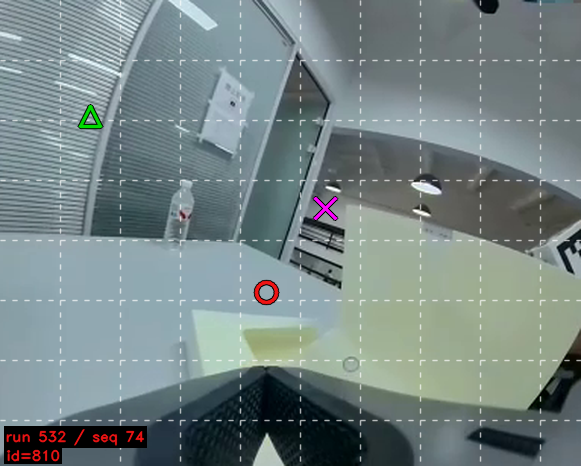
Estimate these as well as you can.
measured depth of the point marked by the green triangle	0.710 meters
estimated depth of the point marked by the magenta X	5.128 meters
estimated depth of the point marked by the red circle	0.590 meters
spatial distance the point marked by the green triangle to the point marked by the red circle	1.023 meters
